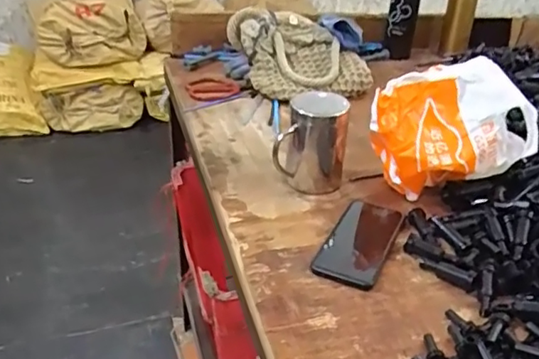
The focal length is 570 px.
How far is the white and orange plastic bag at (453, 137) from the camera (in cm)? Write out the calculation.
Endpoints: (375, 153), (532, 103)
Real size ≈ 21.7 cm
Size in the image = √((532 - 375)² + (153 - 103)²) = 165 px
Distance = focal length × real size / size in the image = 570 × 21.7 / 165 = 75.0 cm
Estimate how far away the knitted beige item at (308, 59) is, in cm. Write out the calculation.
Endpoints: (232, 46), (367, 63)
Real size ≈ 25.4 cm
Size in the image = √((367 - 232)² + (63 - 46)²) = 136 px
Distance = focal length × real size / size in the image = 570 × 25.4 / 136 = 106.5 cm
